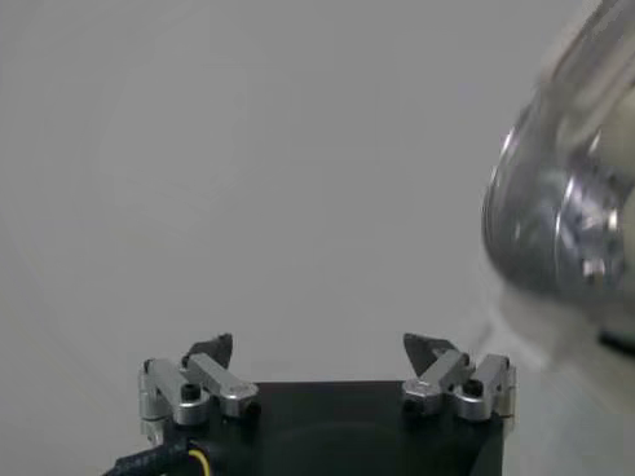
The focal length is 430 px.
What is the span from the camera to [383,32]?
0.536 meters

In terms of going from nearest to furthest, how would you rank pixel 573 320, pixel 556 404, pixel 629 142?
pixel 573 320 → pixel 629 142 → pixel 556 404

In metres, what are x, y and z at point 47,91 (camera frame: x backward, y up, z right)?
(-0.539, 0.193, -0.356)

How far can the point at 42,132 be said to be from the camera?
0.551 meters

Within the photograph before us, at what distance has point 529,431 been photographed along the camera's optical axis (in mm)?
498

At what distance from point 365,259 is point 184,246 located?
25.8 centimetres

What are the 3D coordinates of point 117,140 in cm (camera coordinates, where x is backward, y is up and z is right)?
(-55.8, 13.1, -27.0)

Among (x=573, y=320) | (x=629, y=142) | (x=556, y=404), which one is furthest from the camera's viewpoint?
(x=556, y=404)

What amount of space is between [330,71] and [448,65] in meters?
0.150

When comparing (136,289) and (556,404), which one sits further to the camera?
(136,289)

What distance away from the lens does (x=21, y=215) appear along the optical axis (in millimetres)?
576

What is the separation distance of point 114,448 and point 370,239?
53.7cm

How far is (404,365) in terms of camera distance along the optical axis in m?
0.654

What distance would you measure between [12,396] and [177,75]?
0.562 metres

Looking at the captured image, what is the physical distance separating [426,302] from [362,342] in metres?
0.111

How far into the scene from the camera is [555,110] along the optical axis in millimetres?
375

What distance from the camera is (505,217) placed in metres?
0.356

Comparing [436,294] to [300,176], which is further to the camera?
[436,294]

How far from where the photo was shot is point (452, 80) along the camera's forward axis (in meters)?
0.553

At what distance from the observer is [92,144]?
558mm

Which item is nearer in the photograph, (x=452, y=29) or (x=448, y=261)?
(x=452, y=29)

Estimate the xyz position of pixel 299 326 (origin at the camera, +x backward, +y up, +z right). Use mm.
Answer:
(-632, -132, -28)

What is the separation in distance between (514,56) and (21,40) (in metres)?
0.625
